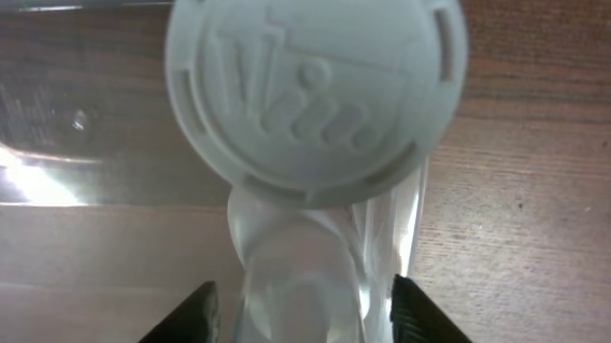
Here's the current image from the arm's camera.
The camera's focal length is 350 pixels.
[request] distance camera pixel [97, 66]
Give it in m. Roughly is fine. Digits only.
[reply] 0.18
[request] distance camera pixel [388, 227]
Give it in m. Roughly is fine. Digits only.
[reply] 0.21
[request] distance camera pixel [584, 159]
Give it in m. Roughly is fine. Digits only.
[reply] 0.19
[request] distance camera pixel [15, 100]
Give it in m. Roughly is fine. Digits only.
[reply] 0.19
